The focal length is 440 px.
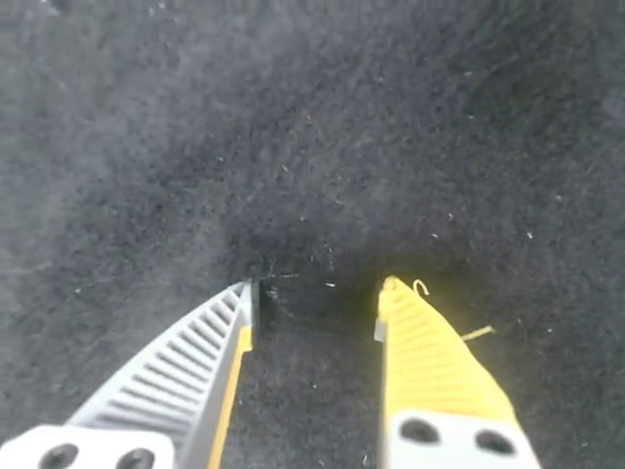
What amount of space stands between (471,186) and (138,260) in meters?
0.102

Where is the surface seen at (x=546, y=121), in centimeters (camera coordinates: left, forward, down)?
(-6.9, 12.6, -3.0)

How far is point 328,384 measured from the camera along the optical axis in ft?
0.483

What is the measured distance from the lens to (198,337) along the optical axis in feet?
0.329

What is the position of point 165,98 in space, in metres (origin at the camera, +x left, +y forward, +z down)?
(0.038, 0.124, -0.036)

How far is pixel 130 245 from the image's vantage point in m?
0.135

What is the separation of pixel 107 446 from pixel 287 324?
0.076 m

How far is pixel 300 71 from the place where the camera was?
4.81 inches

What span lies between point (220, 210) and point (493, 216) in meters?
0.082

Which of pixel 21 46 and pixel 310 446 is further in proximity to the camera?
pixel 310 446

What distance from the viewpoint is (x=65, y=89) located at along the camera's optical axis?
0.402 ft

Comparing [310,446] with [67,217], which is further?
[310,446]

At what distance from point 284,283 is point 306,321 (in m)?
0.015

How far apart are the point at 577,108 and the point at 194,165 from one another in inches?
4.30

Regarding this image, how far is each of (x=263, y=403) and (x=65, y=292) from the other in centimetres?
7.2

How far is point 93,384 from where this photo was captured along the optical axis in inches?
5.84

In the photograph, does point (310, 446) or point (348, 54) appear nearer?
point (348, 54)

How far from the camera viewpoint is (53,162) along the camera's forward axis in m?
0.128

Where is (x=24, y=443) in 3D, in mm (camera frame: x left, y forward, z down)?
(44, 71, 35)

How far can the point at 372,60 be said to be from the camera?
122mm

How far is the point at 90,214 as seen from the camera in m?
0.132
